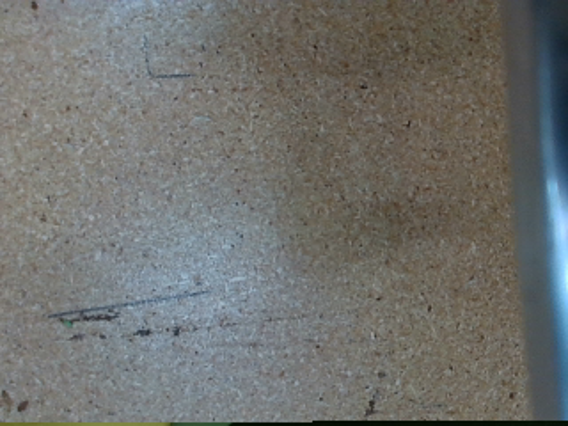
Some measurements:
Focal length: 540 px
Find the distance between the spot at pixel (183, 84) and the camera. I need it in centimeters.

Approximately 20.9 cm

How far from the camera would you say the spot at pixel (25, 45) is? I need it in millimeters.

Approximately 201 mm

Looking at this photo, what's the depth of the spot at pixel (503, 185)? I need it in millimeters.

Approximately 227 mm

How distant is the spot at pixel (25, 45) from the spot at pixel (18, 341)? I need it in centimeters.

Approximately 11.1 cm

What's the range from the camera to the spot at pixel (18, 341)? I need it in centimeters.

Approximately 20.7 cm

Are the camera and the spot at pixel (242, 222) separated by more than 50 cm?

No

